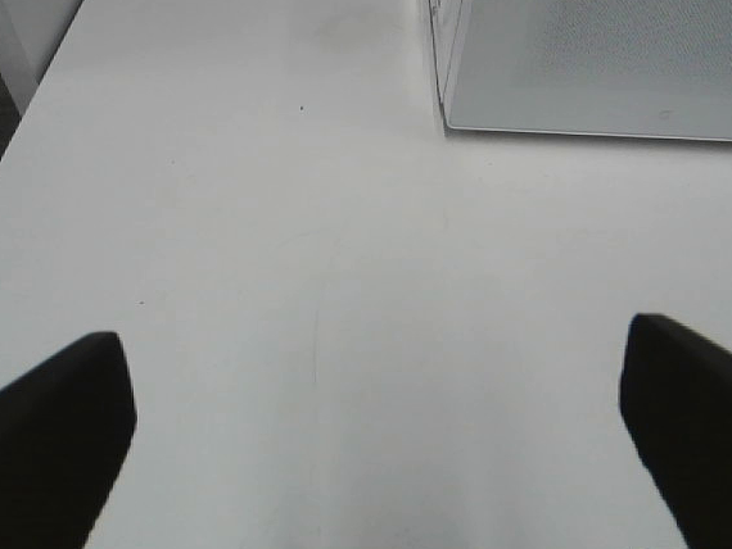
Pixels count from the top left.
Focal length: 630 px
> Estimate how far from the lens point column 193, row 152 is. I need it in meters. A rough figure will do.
Approx. 0.52 m.
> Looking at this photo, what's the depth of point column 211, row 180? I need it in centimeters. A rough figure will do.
Approx. 50 cm.
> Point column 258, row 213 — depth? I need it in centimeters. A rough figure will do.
Approx. 48 cm.
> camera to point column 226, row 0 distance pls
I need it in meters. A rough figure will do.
Approx. 0.66 m.
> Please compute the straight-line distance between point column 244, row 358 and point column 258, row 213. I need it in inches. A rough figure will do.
Approx. 5 in.
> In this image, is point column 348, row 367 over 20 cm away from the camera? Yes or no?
Yes.
